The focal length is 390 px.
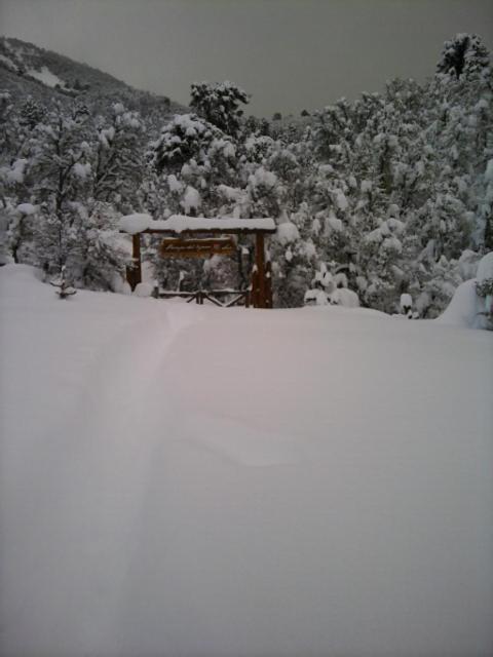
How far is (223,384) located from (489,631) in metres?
2.98

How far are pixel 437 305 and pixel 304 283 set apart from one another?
526cm

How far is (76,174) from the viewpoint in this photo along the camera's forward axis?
1482cm

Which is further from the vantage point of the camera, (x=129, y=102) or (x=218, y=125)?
(x=129, y=102)

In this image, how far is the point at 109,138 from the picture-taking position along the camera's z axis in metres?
16.8

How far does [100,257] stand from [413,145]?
14.3m

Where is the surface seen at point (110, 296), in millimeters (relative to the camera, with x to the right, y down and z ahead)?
(-3401, -809, 9852)

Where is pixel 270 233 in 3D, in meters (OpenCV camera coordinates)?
(0.74, -2.91, 12.07)

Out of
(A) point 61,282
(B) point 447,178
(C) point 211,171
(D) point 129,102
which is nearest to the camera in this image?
(A) point 61,282

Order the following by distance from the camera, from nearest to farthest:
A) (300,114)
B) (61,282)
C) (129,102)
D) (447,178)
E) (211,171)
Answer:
(61,282) → (447,178) → (211,171) → (129,102) → (300,114)

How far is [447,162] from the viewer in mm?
15172

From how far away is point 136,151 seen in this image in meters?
18.1

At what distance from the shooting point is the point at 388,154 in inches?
722

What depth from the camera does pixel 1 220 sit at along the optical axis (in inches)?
472

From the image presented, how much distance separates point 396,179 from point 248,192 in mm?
6913

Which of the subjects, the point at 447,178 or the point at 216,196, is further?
the point at 216,196

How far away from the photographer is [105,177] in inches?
676

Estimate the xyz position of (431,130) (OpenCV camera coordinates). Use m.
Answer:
(7.63, -8.13, 16.22)

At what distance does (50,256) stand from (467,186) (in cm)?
1480

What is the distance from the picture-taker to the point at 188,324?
7883mm

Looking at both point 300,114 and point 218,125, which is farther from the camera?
point 300,114

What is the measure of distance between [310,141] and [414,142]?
6223 mm

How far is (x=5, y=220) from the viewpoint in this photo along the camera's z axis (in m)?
12.6
